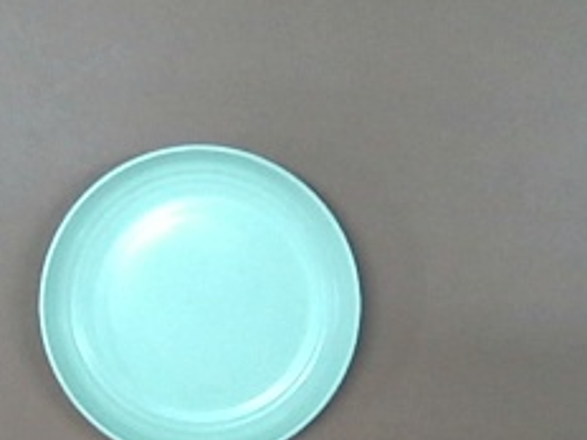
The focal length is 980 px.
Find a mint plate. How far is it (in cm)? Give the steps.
Position in the image: (196, 307)
Opposite edges: (39, 304), (360, 304)
Size in pixels = 360 − 39 = 321 px
Real size ≈ 20.0 cm
Distance from the camera = focal length × real size / size in pixels = 980 × 20.0 / 321 = 61.1 cm
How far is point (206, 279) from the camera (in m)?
0.628
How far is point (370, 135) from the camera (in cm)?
61.5
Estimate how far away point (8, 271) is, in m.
0.637
